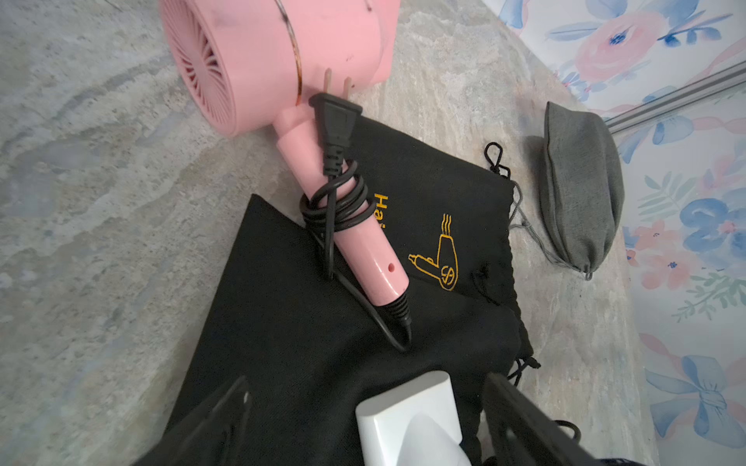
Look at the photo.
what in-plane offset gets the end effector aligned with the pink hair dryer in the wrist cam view Left: 5.0 cm, then up: 10.5 cm.
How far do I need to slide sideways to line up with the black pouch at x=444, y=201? Right: 7.8 cm.
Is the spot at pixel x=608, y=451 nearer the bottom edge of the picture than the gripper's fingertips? Yes.
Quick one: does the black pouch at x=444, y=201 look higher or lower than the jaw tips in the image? Higher.
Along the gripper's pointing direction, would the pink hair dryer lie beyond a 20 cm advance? No.
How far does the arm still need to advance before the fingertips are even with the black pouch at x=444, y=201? 18.9 cm.
